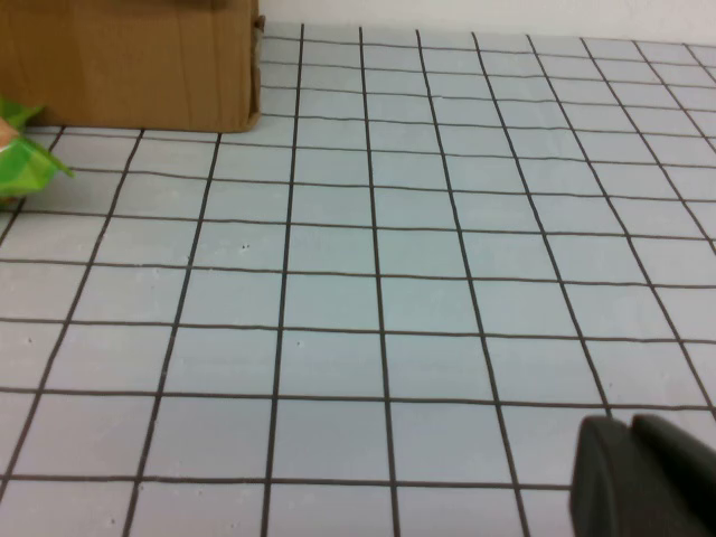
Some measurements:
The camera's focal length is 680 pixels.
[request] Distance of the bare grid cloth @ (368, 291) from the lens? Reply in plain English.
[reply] From where the picture was taken, the bare grid cloth @ (368, 291) is about 33.7 cm away.
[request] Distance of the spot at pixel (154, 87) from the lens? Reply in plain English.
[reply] From where the picture was taken, the spot at pixel (154, 87) is about 40.1 cm away.
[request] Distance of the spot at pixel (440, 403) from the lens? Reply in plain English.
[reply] From where the picture was taken, the spot at pixel (440, 403) is about 29.0 cm away.
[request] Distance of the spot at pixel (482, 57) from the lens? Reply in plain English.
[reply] From where the picture was taken, the spot at pixel (482, 57) is about 54.5 cm away.
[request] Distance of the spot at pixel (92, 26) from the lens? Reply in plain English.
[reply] From where the picture was taken, the spot at pixel (92, 26) is about 36.8 cm away.
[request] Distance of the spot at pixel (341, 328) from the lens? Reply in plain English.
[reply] From where the picture was taken, the spot at pixel (341, 328) is about 31.7 cm away.
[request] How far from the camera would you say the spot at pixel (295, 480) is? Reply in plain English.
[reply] Relative to the camera, the spot at pixel (295, 480) sits at a depth of 25.7 cm.
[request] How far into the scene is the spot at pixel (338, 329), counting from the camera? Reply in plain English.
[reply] The spot at pixel (338, 329) is at a depth of 31.6 cm.
